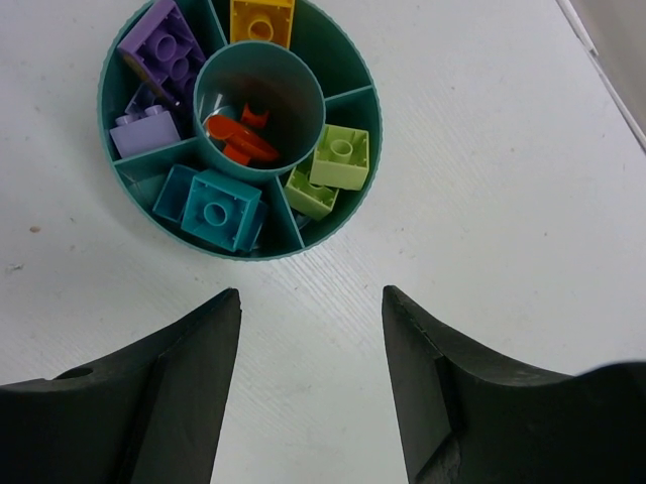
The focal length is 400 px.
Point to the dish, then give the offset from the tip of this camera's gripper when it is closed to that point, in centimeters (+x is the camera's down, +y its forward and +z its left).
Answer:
(242, 253), offset (-1.4, 6.8, 4.0)

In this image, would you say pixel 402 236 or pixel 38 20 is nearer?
pixel 38 20

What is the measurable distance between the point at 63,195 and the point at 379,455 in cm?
32.0

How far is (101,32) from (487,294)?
0.377m

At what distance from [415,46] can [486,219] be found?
16.9 cm

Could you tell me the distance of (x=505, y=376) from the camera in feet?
0.214

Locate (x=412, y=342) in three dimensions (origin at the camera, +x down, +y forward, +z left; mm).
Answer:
(23, 96, -21)

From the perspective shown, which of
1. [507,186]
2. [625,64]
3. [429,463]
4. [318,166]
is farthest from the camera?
[625,64]

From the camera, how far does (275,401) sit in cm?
31.3

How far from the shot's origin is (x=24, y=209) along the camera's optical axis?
0.256 metres

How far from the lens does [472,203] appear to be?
371 millimetres

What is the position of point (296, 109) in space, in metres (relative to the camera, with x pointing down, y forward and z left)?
(-0.075, 0.221, 0.016)

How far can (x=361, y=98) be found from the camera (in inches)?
9.33

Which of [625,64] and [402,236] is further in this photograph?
[625,64]

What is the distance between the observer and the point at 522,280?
0.392m

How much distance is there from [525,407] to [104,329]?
0.948 ft

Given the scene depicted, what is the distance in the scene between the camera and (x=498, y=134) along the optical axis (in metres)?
0.379

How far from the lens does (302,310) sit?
0.318 meters
